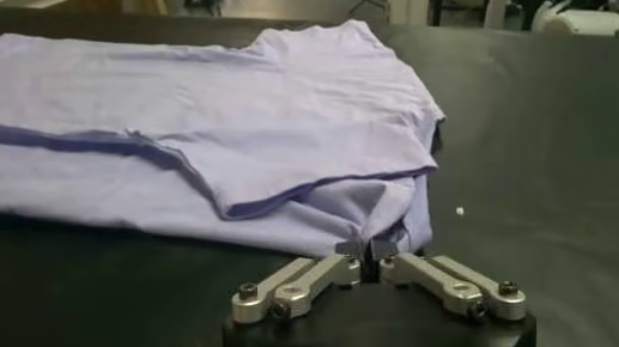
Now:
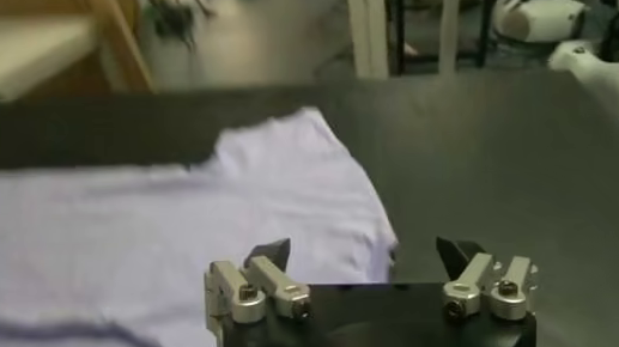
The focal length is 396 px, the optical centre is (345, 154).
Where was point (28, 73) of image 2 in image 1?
out of view
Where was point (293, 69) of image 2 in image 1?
hidden
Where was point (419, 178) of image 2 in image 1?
[488, 123]
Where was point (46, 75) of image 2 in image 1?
[58, 2]
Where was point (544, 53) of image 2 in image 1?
hidden
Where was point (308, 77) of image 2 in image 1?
hidden
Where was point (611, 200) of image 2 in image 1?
out of view
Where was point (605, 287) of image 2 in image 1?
out of view
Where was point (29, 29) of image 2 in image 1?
out of view
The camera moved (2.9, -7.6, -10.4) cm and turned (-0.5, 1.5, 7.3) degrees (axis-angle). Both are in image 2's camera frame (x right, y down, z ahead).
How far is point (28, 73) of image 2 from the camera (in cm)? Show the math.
In image 1: out of view, so can't triangulate
Depth by eye ≈ 96.7 cm
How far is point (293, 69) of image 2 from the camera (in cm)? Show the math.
In image 1: hidden, so can't triangulate
Depth by eye ≈ 265.7 cm
